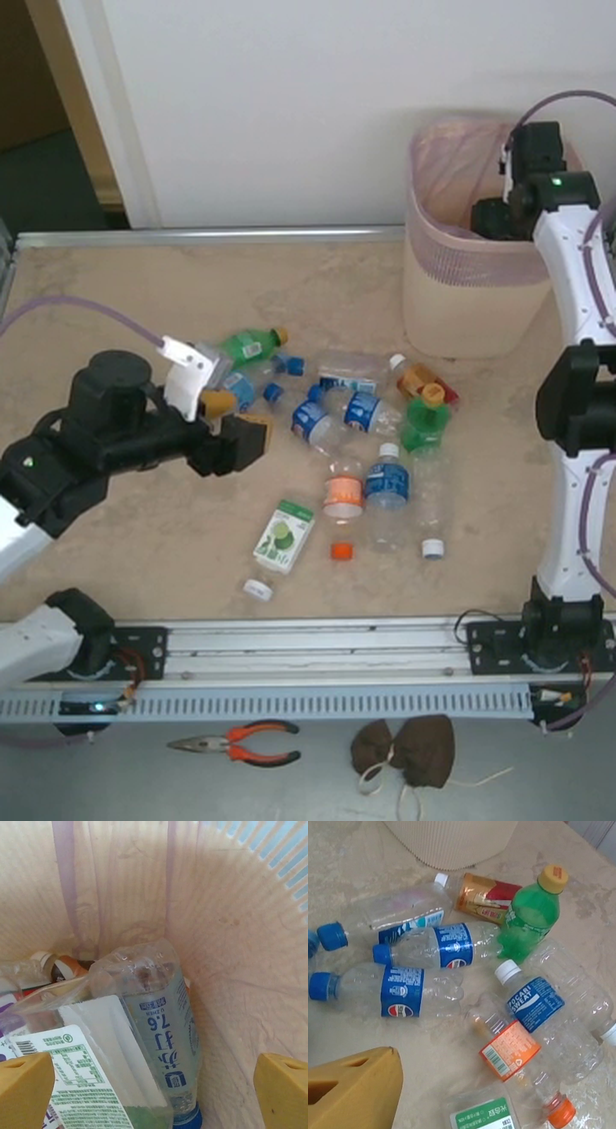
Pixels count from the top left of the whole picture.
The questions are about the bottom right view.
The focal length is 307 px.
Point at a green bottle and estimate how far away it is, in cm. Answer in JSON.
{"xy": [530, 917], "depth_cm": 36.7}
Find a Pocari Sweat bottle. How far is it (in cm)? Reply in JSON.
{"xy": [562, 1007], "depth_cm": 36.6}
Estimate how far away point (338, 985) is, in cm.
31.5
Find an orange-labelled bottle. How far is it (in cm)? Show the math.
Location: (514, 1054)
Edge pixels: (473, 1006), (568, 1122)
Size in the image = sqrt((568 - 473)^2 + (1122 - 1006)^2) = 150 px
Physical size: about 15.5 cm
Distance from the camera = focal length * physical size / size in the image = 307 * 15.5 / 150 = 31.7 cm
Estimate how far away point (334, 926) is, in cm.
34.4
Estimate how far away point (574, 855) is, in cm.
65.9
